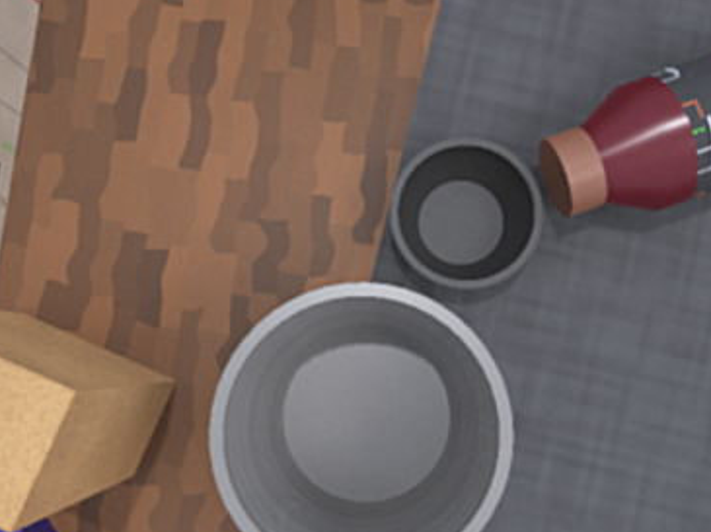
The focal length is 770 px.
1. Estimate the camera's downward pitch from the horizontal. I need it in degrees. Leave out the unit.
83
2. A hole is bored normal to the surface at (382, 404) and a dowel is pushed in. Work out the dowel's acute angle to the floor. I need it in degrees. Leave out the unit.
90
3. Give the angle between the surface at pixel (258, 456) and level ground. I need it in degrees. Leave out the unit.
82
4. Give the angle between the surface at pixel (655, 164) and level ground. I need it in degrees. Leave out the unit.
38
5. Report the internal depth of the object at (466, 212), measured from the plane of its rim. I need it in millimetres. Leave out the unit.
21
